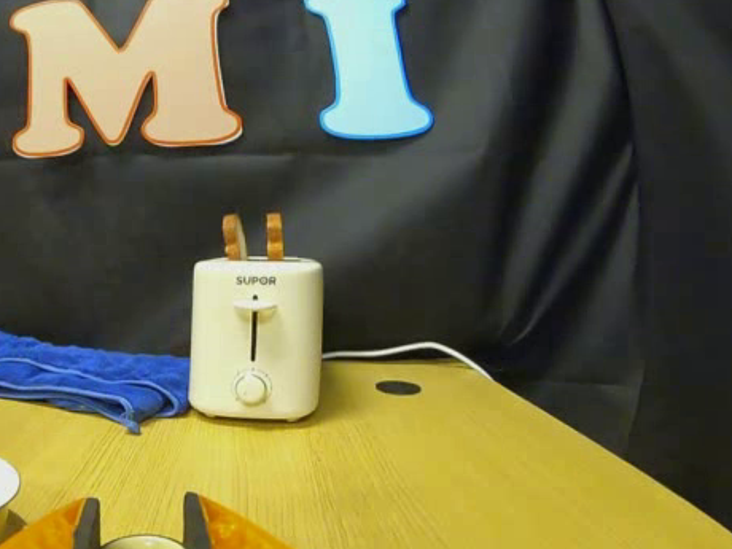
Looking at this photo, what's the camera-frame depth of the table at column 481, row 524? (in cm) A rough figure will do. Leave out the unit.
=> 31
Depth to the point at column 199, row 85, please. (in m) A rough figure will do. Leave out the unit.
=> 0.76
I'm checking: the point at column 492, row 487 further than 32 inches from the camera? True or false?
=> False
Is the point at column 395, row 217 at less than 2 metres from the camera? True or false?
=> True
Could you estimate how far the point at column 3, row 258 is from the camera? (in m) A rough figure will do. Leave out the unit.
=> 0.72
